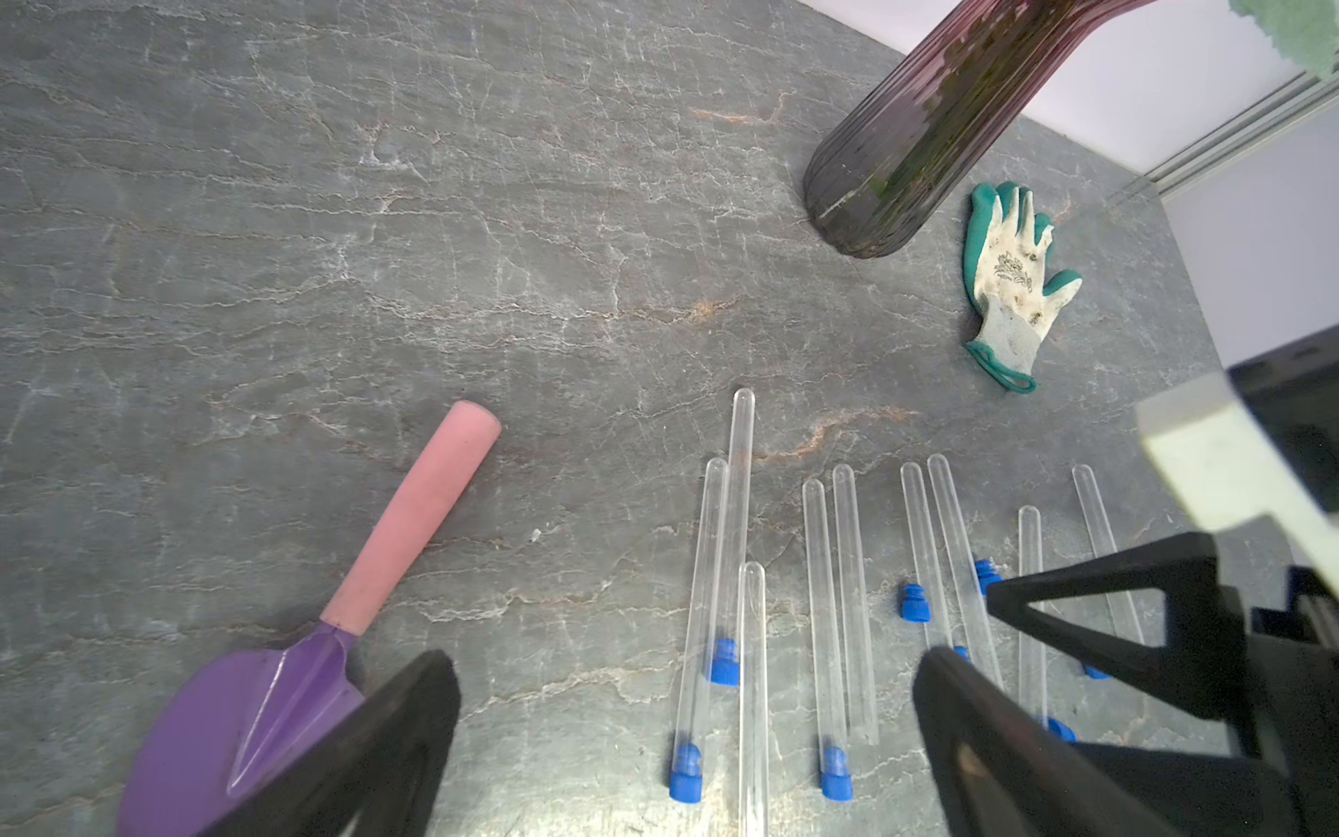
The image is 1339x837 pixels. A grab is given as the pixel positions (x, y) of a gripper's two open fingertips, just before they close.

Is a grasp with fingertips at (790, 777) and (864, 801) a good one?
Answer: Yes

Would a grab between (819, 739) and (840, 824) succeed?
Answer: No

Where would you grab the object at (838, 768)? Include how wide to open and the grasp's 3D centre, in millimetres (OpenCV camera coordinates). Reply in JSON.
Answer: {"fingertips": [[799, 760], [860, 788]], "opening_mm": 41, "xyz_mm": [84, 183, 254]}

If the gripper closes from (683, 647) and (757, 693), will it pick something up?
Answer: Yes

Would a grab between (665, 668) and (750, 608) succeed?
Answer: No

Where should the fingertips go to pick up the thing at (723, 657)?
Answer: [[674, 693], [764, 640]]

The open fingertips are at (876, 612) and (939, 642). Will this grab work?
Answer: No

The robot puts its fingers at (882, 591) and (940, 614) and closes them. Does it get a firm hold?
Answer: Yes

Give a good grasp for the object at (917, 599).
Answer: [[888, 591], [933, 613]]

